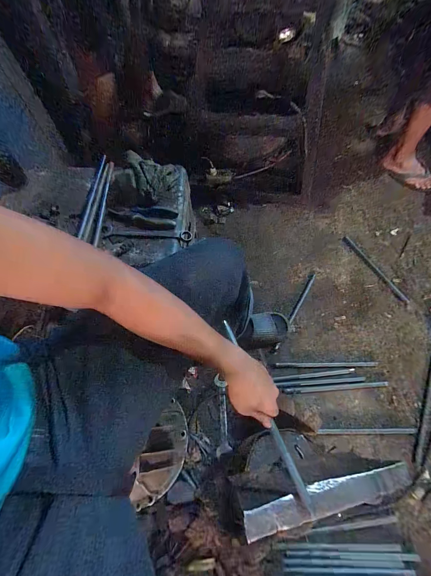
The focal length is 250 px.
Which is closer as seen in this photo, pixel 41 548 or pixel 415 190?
pixel 41 548

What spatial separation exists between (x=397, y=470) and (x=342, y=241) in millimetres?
800

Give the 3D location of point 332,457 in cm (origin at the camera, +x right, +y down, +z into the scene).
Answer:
(25.2, 36.3, 54.5)

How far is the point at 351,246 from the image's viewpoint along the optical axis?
3.356ft

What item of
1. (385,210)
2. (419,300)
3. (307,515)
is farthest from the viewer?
(385,210)

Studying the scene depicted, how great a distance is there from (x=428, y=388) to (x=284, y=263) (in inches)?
24.07

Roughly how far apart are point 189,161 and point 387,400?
112.1cm

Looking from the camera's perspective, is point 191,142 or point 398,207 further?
point 398,207

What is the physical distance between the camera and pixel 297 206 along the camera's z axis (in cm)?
110.9

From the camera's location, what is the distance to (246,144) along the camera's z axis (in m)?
0.99

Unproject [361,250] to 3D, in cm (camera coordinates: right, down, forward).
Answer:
(58.3, -15.2, 101.9)

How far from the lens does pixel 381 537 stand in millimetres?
664

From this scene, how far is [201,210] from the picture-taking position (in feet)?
3.50

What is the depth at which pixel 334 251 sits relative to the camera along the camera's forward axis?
1011 millimetres

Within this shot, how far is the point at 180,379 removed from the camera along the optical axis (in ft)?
2.67

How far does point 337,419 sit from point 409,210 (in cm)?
92.2

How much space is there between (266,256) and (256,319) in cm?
28.2

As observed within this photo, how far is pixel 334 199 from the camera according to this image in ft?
3.57

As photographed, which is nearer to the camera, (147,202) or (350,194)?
(147,202)

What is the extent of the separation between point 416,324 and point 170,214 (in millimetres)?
931

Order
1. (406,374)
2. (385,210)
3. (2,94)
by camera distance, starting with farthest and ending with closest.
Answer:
(385,210) > (406,374) > (2,94)

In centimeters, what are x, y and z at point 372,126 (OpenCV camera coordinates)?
(76.0, -77.7, 122.7)

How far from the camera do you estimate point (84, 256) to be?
11.13 inches
